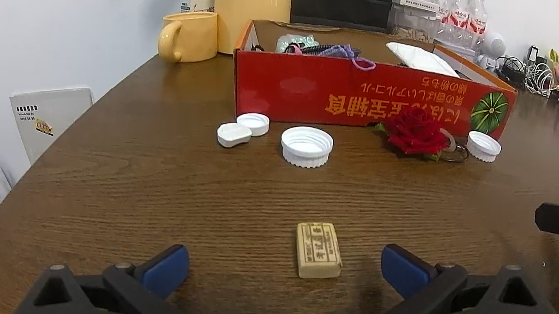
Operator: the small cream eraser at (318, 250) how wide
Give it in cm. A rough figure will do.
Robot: 2 cm
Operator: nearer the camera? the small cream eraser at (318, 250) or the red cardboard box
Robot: the small cream eraser
